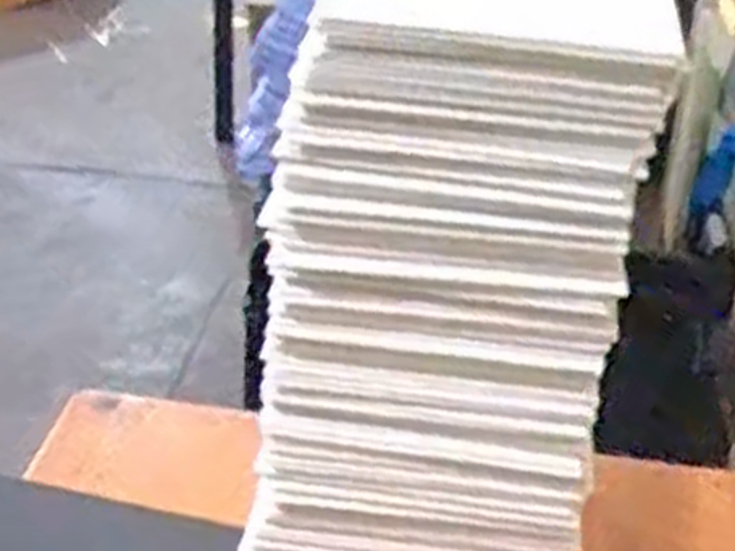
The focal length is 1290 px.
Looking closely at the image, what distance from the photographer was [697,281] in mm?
2069

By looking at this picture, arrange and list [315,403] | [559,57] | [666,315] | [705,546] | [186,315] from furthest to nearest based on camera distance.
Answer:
[186,315] > [666,315] > [705,546] > [315,403] > [559,57]

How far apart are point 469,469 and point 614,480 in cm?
26.3

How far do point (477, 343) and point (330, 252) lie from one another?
136 mm

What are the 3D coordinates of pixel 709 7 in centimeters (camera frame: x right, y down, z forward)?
(68.6, -53.7, 259.4)

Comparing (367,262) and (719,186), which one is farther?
(719,186)

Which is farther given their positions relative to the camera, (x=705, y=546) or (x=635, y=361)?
(x=635, y=361)

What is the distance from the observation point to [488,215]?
0.970m

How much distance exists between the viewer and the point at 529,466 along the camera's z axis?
1.026 metres

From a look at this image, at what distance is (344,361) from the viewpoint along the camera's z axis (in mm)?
1014

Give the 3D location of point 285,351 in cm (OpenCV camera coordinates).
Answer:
(-6.5, 5.9, 101.4)

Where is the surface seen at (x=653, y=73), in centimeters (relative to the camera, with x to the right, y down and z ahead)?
(20.1, -14.2, 90.9)

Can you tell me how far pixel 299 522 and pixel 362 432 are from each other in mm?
103

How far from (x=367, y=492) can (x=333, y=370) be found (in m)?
0.114

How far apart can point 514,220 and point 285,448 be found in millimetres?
269

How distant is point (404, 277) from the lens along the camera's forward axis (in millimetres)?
988

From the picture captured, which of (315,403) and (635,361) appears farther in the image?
(635,361)

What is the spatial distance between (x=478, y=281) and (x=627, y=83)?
0.610 feet

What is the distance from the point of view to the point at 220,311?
293.4 cm

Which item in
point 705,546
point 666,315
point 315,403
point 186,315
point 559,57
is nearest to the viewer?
point 559,57

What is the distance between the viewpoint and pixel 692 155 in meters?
2.632

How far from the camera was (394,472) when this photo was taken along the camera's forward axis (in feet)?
3.448

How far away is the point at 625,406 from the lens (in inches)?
83.57
